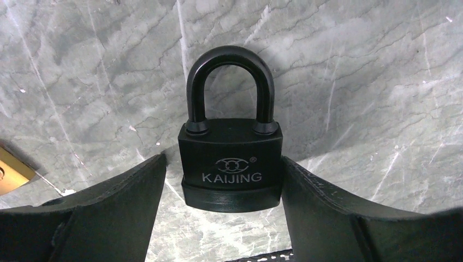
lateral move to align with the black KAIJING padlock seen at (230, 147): 6 millimeters to the right
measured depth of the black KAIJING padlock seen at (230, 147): 114 millimeters
